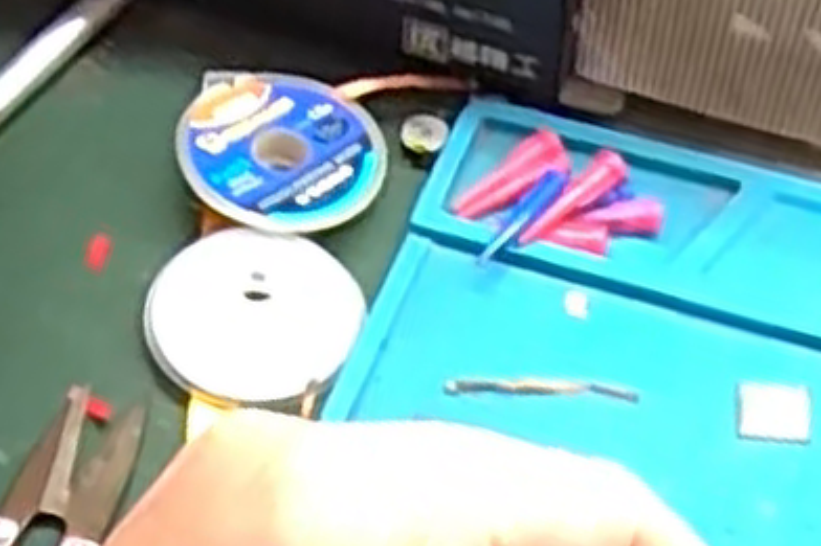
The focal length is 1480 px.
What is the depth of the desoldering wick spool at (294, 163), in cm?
32.9
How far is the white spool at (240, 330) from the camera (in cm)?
30.9
